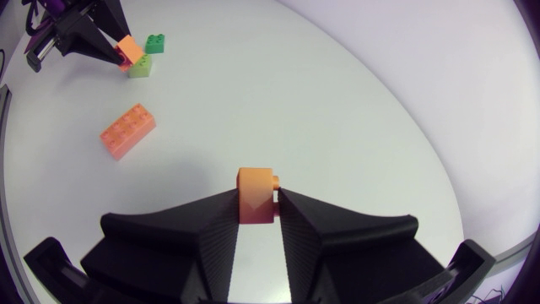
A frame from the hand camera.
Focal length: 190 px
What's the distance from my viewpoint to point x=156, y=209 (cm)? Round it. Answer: 16 cm
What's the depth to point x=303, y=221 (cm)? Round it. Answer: 6 cm
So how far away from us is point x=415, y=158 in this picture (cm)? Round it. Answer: 35 cm
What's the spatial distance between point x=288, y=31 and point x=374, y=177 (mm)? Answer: 396 mm
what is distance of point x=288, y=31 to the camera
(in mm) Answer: 433 mm
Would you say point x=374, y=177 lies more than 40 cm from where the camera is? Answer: No
